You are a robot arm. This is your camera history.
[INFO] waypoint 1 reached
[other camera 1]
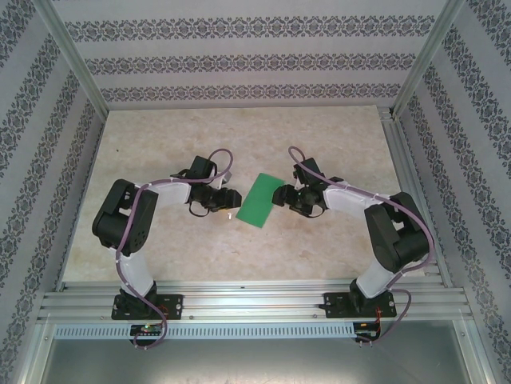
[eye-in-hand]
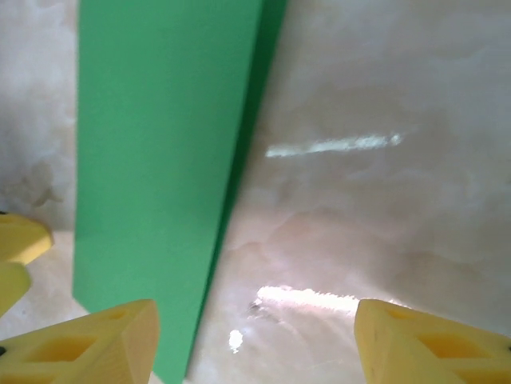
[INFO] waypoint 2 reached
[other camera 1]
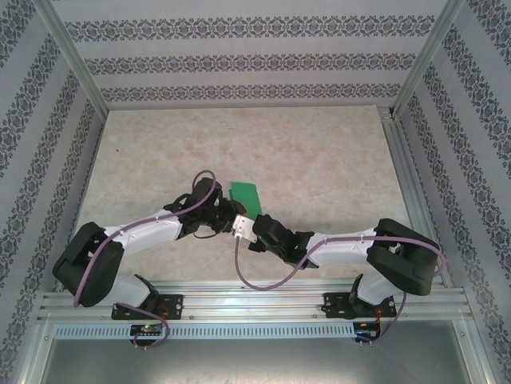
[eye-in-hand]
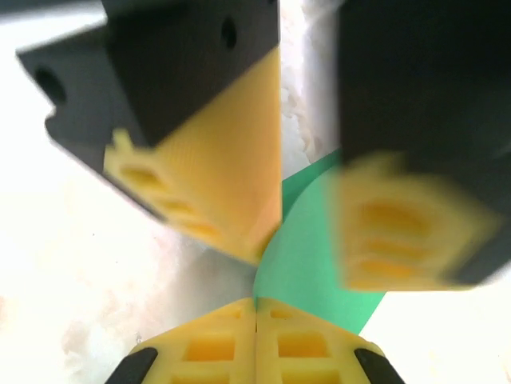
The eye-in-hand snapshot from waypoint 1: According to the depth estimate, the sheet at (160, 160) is 0.139 m from the camera.
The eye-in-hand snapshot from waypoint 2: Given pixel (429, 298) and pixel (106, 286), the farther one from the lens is pixel (429, 298).
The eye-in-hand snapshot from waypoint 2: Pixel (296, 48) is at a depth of 0.254 m.
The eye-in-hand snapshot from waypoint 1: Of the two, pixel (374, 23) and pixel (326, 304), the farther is pixel (326, 304).
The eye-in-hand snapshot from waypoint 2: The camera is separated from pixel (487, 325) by 0.256 m.
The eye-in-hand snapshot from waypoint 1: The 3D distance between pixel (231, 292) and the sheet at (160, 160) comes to 0.066 m.
